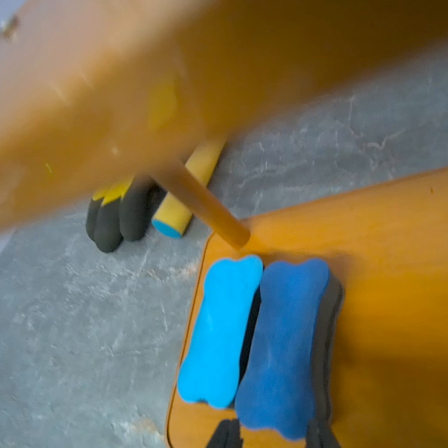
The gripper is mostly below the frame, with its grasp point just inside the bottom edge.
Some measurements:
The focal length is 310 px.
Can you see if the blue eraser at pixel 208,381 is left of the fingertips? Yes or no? yes
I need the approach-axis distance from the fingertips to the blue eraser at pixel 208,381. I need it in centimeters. 4.0
